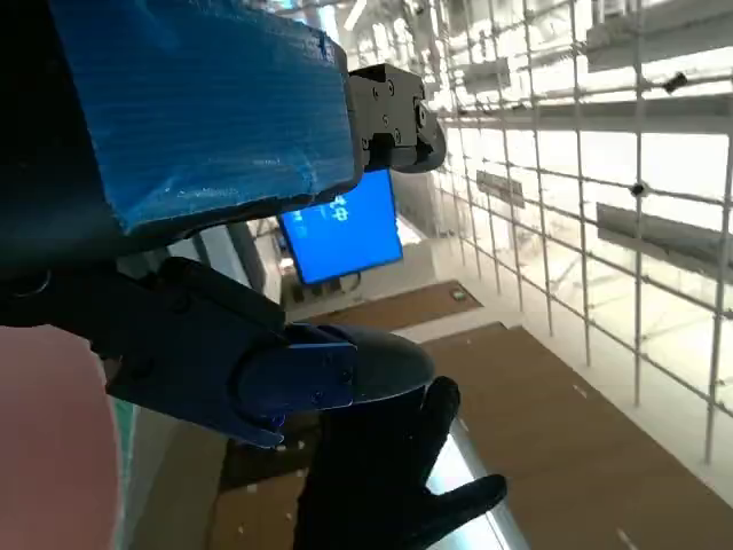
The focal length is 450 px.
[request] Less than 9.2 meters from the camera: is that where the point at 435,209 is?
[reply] Yes
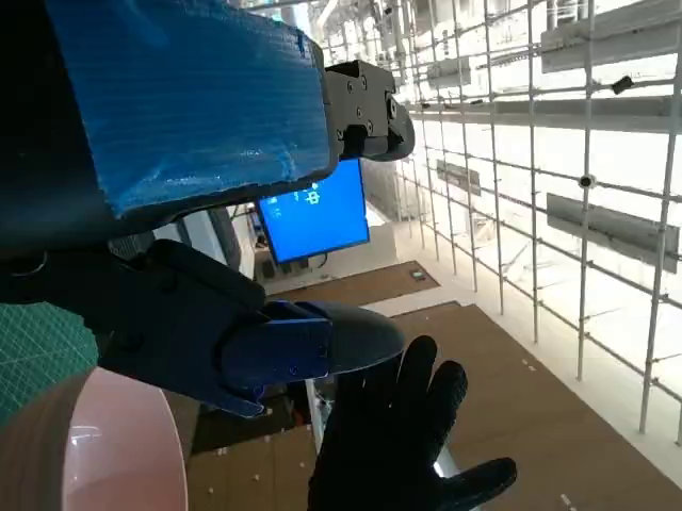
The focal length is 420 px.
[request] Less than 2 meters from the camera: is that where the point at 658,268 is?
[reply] No
